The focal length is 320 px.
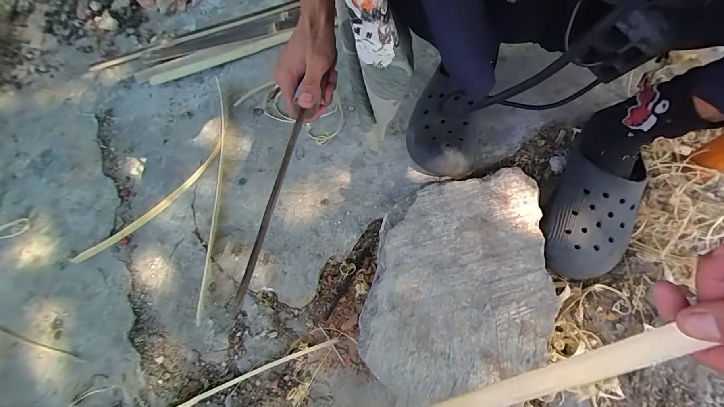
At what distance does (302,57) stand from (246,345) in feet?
1.391

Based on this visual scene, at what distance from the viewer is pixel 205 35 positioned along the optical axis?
747 mm

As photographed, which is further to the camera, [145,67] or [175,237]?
[145,67]

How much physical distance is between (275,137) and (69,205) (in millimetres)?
429

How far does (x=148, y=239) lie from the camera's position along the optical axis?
1.897 feet

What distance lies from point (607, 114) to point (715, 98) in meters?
0.187

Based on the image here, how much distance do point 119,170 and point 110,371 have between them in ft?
1.230

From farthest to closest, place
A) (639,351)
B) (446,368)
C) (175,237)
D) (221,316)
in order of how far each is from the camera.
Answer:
(175,237) > (221,316) > (446,368) > (639,351)

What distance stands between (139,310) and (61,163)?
0.394 meters

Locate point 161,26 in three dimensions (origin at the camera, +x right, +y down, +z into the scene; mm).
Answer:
(-490, -433, 786)

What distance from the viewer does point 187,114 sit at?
679 mm

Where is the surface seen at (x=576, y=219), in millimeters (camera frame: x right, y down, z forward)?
(305, 23, 457)

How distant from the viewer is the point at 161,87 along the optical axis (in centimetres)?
72.5

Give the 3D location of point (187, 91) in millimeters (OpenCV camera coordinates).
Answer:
(-387, -249, 711)

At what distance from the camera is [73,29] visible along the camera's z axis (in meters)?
0.792

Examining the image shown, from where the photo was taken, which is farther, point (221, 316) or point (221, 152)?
point (221, 152)

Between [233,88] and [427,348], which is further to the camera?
[233,88]

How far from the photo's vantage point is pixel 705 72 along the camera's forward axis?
35.4cm

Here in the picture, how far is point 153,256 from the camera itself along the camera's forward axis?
57.0cm

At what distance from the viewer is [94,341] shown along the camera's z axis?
1.731ft

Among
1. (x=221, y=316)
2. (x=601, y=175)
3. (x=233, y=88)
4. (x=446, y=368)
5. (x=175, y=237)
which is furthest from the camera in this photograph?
(x=233, y=88)

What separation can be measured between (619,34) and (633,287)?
14.30 inches

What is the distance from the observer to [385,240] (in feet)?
1.536
